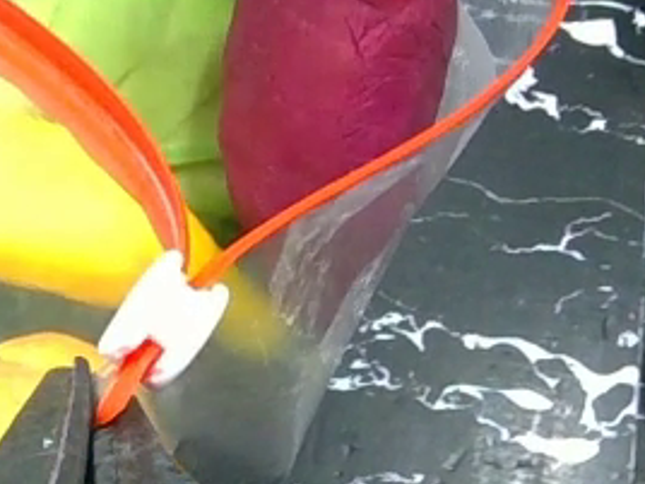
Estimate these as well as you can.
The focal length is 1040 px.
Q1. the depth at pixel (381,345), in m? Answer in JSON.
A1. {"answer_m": 0.378}

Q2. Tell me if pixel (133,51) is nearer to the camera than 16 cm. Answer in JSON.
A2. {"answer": false}

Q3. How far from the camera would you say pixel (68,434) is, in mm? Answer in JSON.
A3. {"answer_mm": 115}

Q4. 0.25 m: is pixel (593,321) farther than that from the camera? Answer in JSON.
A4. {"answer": true}

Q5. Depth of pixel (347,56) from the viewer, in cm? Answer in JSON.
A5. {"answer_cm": 21.1}

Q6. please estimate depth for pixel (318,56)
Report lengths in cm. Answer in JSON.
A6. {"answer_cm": 21.2}

